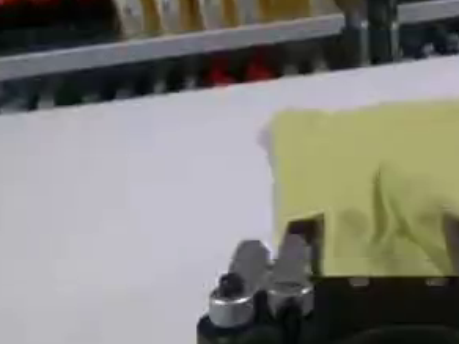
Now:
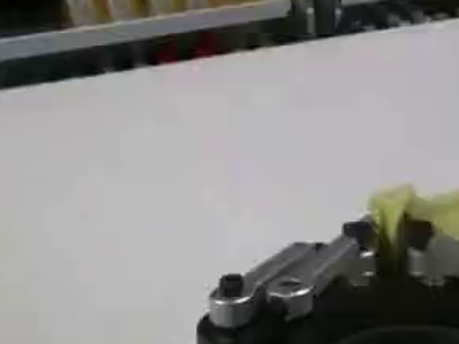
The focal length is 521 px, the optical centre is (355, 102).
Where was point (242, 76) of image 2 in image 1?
[278, 107]
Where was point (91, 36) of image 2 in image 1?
[144, 50]
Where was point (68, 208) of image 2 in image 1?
[58, 266]
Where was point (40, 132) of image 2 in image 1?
[54, 165]
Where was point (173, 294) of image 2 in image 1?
out of view
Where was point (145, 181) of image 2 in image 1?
[149, 236]
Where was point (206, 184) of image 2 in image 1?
[216, 247]
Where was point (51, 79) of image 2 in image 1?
[104, 90]
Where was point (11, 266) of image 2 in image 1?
out of view
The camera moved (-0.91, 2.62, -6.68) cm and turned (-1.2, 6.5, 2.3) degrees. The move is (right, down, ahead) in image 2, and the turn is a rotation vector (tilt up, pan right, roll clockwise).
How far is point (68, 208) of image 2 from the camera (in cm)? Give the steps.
In image 1: (58, 266)
Lens distortion: small
Corrected for the turn = (58, 266) rotated by (1.2, -6.5, -2.3) degrees = (-16, 280)
Parallax in x = -16 - 68 = -84 px
Pixels from centre = -16 - 355 = -371 px
Depth = (focal length * move right - pixels from centre * move ahead) / parallax = (521 * (-0.91) - (-371) * (-6.68)) / (-84) = (-474.11 - 2478.28) / (-84) = -2952.39 / (-84) = 35.1 cm
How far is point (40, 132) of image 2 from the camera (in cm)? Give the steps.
In image 1: (54, 165)
Lens distortion: small
Corrected for the turn = (54, 165) rotated by (1.2, -6.5, -2.3) degrees = (-27, 173)
Parallax in x = -27 - 40 = -67 px
Pixels from centre = -27 - 355 = -382 px
Depth = (focal length * move right - pixels from centre * move ahead) / parallax = (521 * (-0.91) - (-382) * (-6.68)) / (-67) = (-474.11 - 2551.76) / (-67) = -3025.87 / (-67) = 45.2 cm
